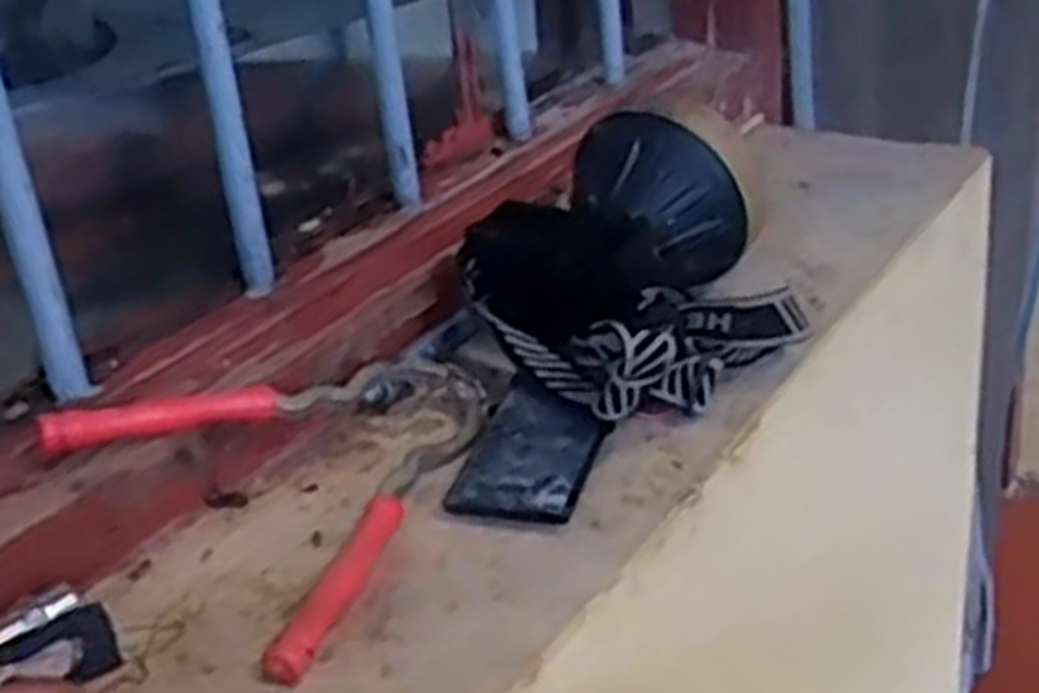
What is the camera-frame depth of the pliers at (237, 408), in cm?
50.0
